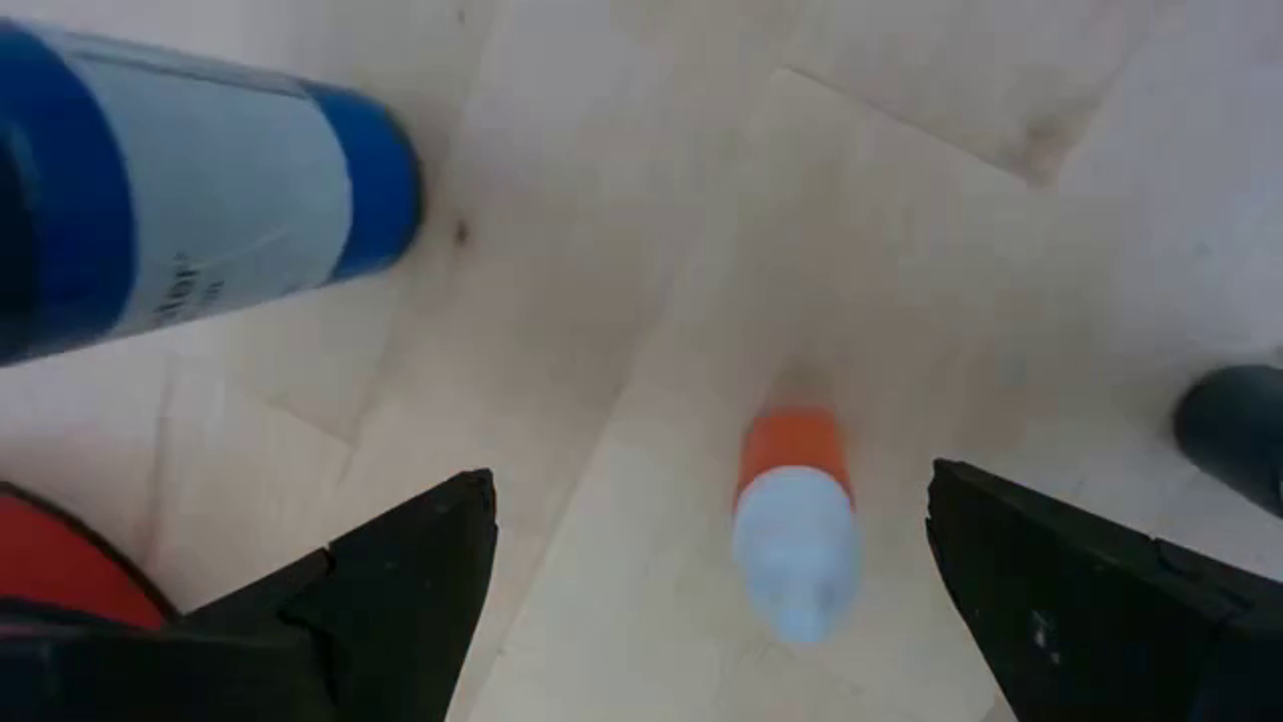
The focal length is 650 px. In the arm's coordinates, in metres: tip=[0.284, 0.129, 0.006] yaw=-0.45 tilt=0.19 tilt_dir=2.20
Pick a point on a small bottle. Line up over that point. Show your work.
Small bottle: pixel (794, 502)
Going straight down, the gripper lands at: (713, 449)
Error right in the picture ≈ 0.014 m
Error up in the picture ≈ 0.007 m (measured in the arm's xy plane; from this camera angle, the point appears below the landing spot)
Picture right, in the arm's axes = (cos(yaw), sin(yaw)) = (cos(-0.45), sin(-0.45)) = (0.900, -0.435)
Picture up, in the arm's axes = (-sin(yaw), cos(yaw)) = (0.435, 0.900)
Move = error right × picture right + error up × picture up = 0.014 × (0.900, -0.435) + 0.007 × (0.435, 0.900) = (0.016, 0.000) m
Goal = tip + move = (0.284, 0.129) + (0.016, 0.000) = (0.300, 0.129) m
Length of the move = √(0.016² + 0.000²) = 0.016 m
Lined up before moving (within 0.02 m)? 0.016 < 0.02, so yes
